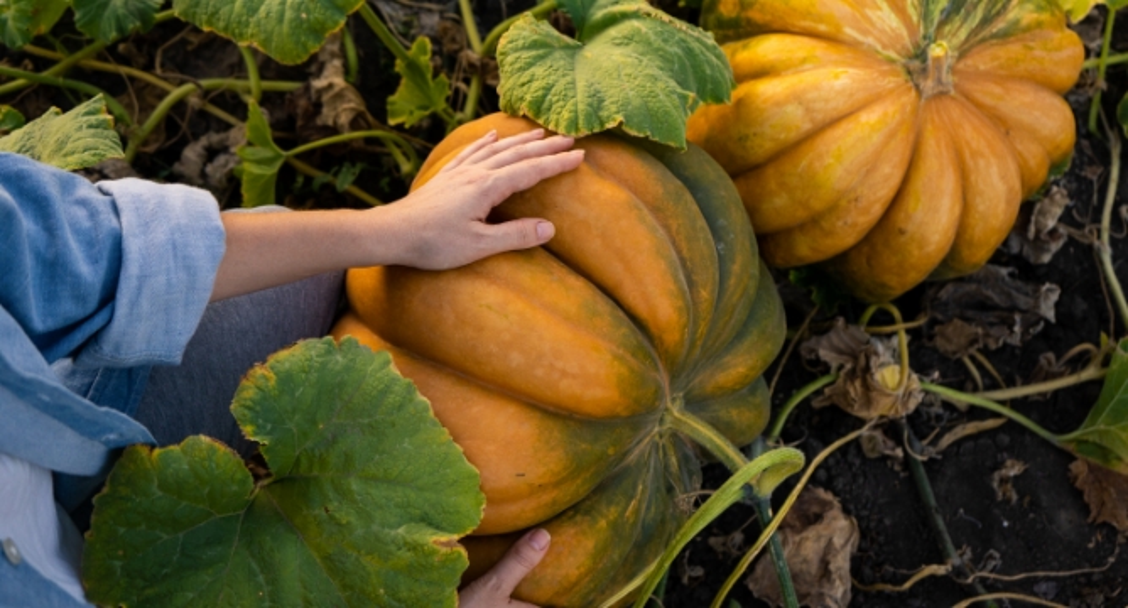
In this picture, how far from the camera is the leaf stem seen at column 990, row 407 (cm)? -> 134.9 cm
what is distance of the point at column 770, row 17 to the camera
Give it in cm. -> 120.8 cm
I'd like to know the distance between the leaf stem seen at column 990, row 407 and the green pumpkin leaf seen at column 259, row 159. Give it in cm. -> 68.5 cm
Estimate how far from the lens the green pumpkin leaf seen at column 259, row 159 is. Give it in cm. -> 132.7 cm
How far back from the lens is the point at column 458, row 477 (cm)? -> 96.0 cm
